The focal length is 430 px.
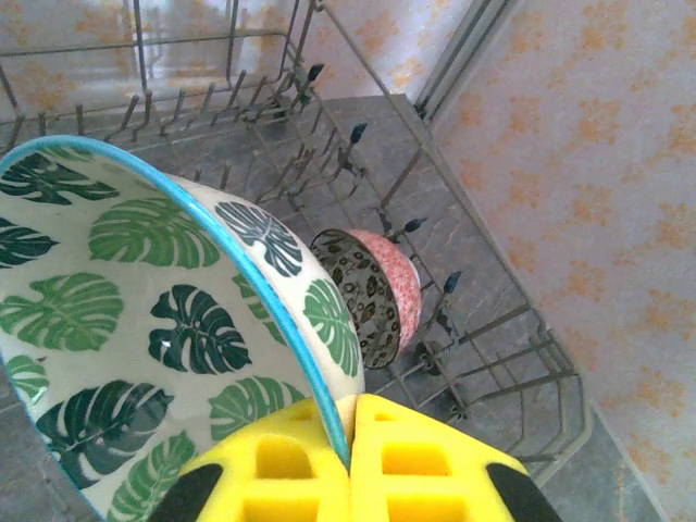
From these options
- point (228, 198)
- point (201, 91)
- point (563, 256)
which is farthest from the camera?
point (563, 256)

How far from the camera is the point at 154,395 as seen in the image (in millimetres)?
148

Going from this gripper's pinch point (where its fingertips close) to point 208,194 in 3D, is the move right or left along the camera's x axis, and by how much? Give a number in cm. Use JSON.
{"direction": "left", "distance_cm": 2.8}

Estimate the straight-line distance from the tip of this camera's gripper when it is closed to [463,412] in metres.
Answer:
0.364

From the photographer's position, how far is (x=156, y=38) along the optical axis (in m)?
0.403

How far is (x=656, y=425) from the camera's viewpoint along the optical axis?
486mm

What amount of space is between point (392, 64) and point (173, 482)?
55.8 centimetres

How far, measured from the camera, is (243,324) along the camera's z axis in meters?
0.142

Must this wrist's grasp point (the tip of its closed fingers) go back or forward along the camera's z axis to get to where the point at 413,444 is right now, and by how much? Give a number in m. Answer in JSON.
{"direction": "back", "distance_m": 0.023}

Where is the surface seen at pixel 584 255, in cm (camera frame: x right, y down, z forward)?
(28.3, -0.3, 51.6)

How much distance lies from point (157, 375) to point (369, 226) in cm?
36.4

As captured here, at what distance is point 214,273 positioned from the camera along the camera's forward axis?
13.8 cm

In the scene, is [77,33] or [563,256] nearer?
[77,33]

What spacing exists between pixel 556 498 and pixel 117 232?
0.462 meters

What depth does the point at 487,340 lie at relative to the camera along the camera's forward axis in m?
0.473

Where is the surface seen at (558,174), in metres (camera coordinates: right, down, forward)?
(0.253, -0.102, 0.520)

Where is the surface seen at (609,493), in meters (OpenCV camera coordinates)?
(0.265, 0.243, 0.433)

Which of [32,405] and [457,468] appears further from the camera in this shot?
[32,405]

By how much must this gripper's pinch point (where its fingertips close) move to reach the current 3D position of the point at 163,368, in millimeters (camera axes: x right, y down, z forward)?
(-67, 4, 56)

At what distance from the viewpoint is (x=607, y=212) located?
1.573 ft

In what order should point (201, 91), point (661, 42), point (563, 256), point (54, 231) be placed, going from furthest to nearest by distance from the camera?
point (563, 256)
point (201, 91)
point (661, 42)
point (54, 231)

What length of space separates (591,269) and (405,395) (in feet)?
0.937

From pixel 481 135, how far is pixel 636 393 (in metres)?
0.384

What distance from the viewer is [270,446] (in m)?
0.070

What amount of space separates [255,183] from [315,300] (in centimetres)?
40.6

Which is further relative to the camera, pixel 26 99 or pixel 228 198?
pixel 26 99

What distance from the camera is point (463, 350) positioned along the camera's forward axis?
17.98 inches
